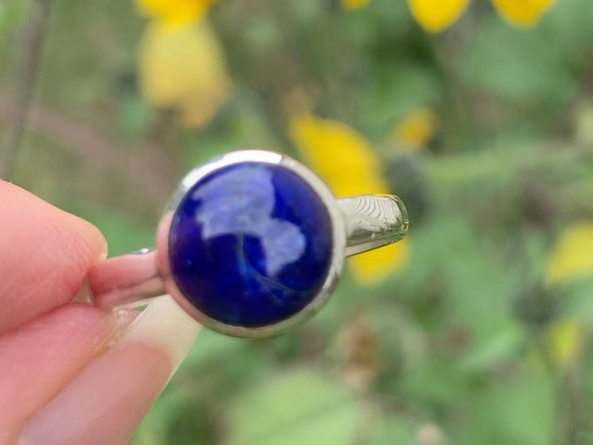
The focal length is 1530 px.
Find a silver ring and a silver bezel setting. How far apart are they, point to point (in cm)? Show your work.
Silver ring: at (249, 246), depth ≈ 9.8 cm
Silver bezel setting: at (268, 163), depth ≈ 10.1 cm
Offset in the image plane ≈ 0.5 cm
Depth offset = 10.1 − 9.8 = 0.3 cm
Distance = √(offset in the image plane² + depth offset²) = √(0.5² + 0.3²) = 0.6 cm
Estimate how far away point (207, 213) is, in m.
0.099
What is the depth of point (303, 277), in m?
0.099
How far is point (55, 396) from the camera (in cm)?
10.3
